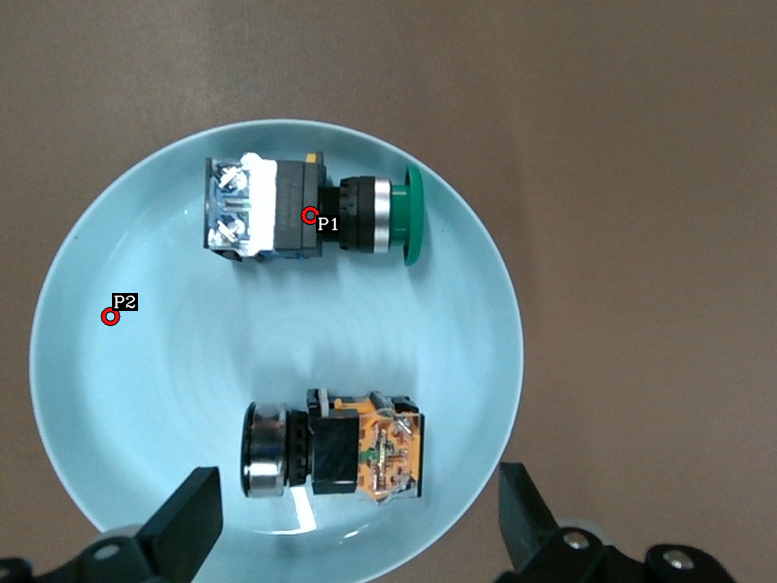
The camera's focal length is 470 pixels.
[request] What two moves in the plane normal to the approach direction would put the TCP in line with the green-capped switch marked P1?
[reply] Left by 1.9 centimeters, up by 9.1 centimeters.
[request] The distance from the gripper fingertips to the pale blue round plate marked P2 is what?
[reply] 11.7 centimeters.
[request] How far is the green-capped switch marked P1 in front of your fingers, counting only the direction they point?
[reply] 1.2 centimeters.
